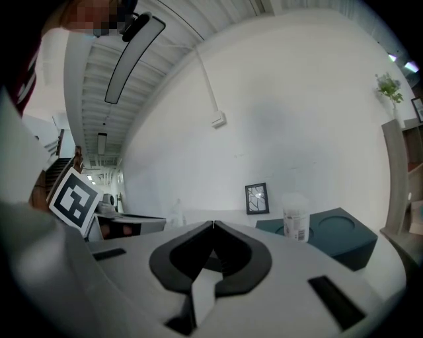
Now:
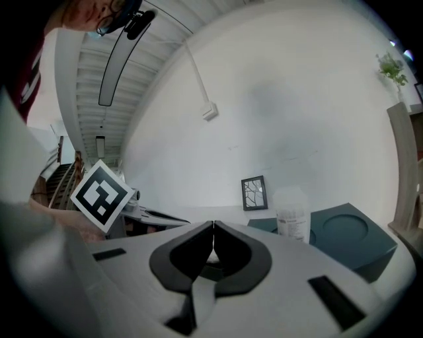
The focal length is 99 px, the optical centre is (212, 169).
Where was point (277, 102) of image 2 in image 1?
[282, 116]
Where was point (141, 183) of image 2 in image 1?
[141, 183]
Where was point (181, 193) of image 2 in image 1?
[184, 195]
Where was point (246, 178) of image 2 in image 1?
[250, 184]
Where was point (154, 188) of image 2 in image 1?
[155, 189]
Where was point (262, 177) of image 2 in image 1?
[264, 184]
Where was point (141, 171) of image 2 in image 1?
[142, 171]
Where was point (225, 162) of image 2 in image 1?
[231, 169]
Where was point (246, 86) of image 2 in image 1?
[254, 98]
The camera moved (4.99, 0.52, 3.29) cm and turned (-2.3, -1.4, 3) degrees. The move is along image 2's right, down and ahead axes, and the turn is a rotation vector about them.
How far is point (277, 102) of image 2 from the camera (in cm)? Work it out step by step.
Same point in image 1: (282, 116)
Lens distortion: too large to triangulate
Depth ≈ 35.9 cm
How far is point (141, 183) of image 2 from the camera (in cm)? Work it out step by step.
Same point in image 1: (141, 183)
Lens distortion: too large to triangulate
Depth ≈ 134.5 cm
